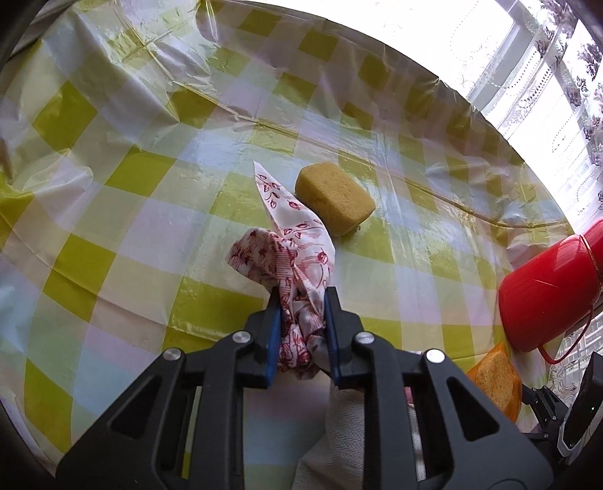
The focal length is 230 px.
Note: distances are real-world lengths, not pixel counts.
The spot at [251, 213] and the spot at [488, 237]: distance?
41.3 cm.

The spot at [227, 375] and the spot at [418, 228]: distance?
25.9 cm.

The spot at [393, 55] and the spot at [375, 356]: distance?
46.2 cm.

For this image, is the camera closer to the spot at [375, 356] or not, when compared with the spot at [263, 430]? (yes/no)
Yes.

